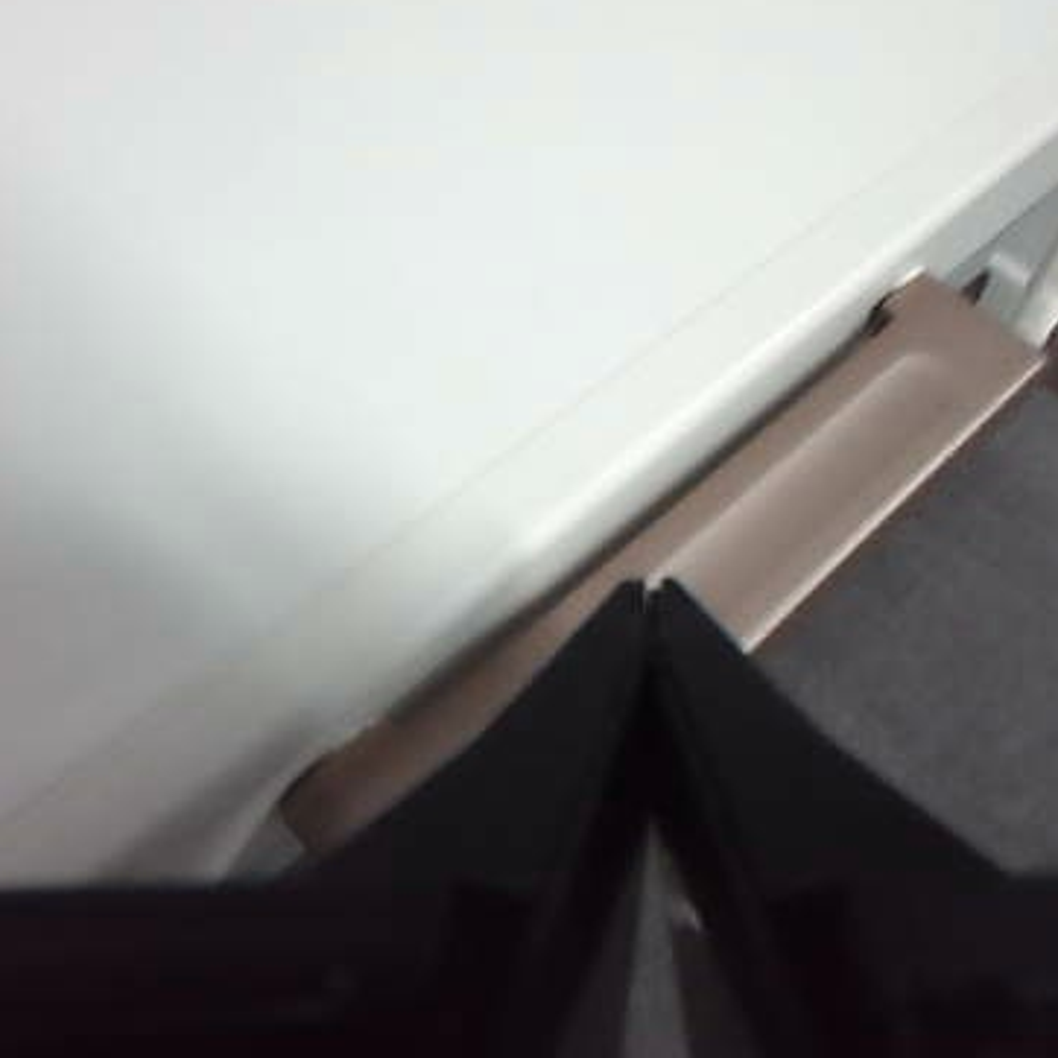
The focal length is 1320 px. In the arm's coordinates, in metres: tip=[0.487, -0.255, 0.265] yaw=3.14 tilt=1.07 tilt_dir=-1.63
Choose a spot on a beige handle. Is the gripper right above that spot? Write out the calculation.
Beige handle: pixel (860, 477)
Spot straight below the gripper: (628, 829)
Gap right in the picture ≈ 0.036 m
Gap up in the picture ≈ 0.059 m
Picture right, in the arm's axes = (cos(yaw), sin(yaw)) = (cos(3.14), sin(3.14)) = (-1.000, 0.002)
Picture up, in the arm's axes = (-sin(yaw), cos(yaw)) = (-0.002, -1.000)
Move = gap right × picture right + gap up × picture up = 0.036 × (-1.000, 0.002) + 0.059 × (-0.002, -1.000) = (-0.036, -0.059) m
Goal = tip + move = (0.487, -0.255) + (-0.036, -0.059) = (0.451, -0.314) m
Length of the move = √((-0.036)² + (-0.059)²) = 0.069 m
Lined up (within 0.02 m)? 0.069 ≥ 0.02, so no
